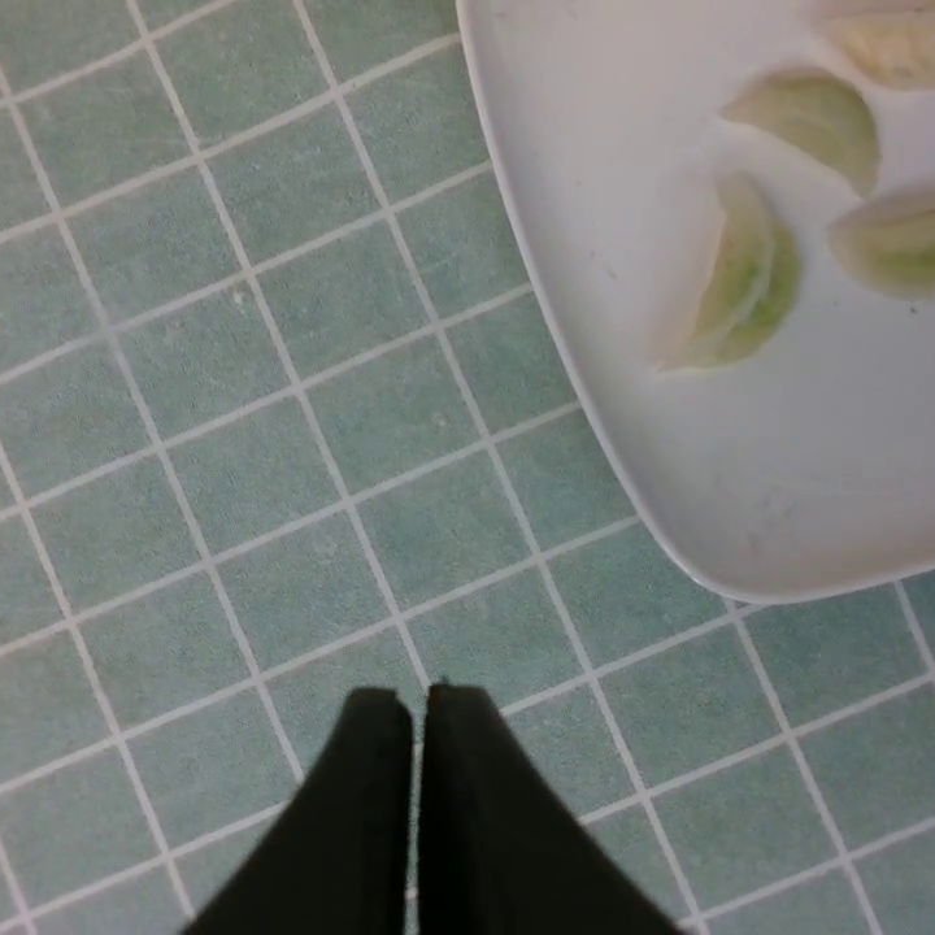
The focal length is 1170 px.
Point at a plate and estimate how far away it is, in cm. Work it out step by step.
Position in the image: (930, 426)
Endpoints: (836, 53), (836, 592)
Span in pixels = 592 - 53 = 539 px
Real span ≈ 16.3 cm
Distance = focal length · real span / span in pixels = 1170 · 16.3 / 539 = 35.4 cm
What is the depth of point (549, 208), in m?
0.357
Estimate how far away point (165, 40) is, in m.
0.369
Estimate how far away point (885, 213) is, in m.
0.357
